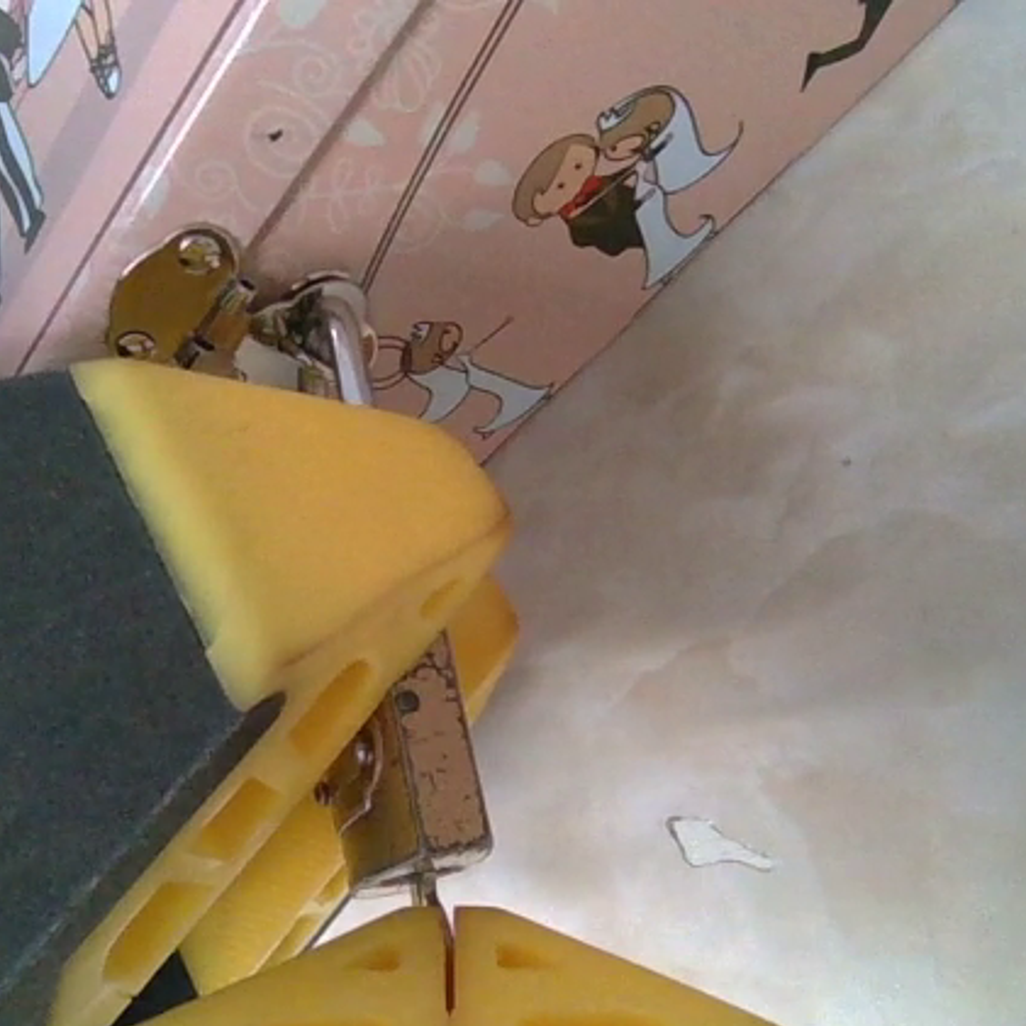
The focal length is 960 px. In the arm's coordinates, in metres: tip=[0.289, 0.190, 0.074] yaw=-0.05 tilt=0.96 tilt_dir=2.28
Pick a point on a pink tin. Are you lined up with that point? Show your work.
Pink tin: at (632, 101)
Going straight down, the gripper lands at: (443, 957)
Gap right in the image ≈ 0.011 m
Gap up in the image ≈ 0.103 m
Image right, in the arm's axes = (cos(yaw), sin(yaw)) = (cos(-0.05), sin(-0.05)) = (0.999, -0.050)
Image up, in the arm's axes = (-sin(yaw), cos(yaw)) = (0.050, 0.999)
Move = gap right × image right + gap up × image up = 0.011 × (0.999, -0.050) + 0.103 × (0.050, 0.999) = (0.016, 0.102) m
New position = tip + move = (0.289, 0.190) + (0.016, 0.102) = (0.305, 0.292) m
Distance to move = √(0.016² + 0.102²) = 0.103 m
Lined up (within 0.02 m)? 0.103 ≥ 0.02, so no
